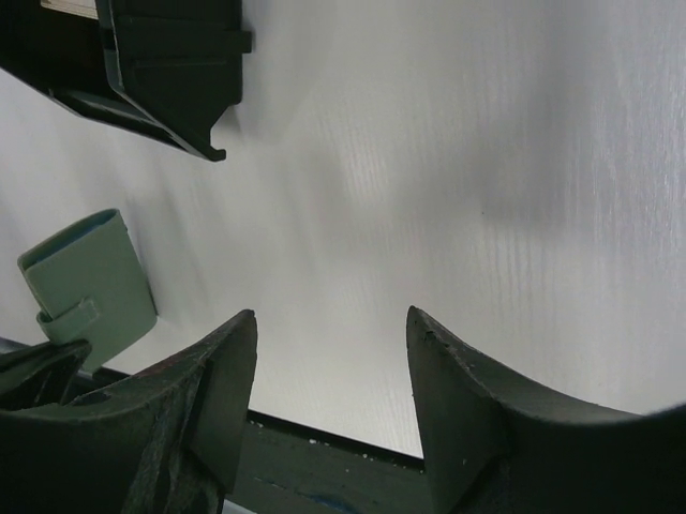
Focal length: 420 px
Tell me whether the spot at (314,195) is closer to the camera than the spot at (116,133). (yes/no) -> yes
Tell me whether the spot at (18,326) is closer to the camera than the spot at (245,295). (yes/no) -> no
Tell me whether the spot at (337,433) is closer to the camera than the spot at (473,144). (yes/no) -> no
Tell me the distance from the viewpoint to the spot at (193,196). -> 27.8cm
What's the distance between the spot at (18,326) and the spot at (116,133)? -> 43.0cm
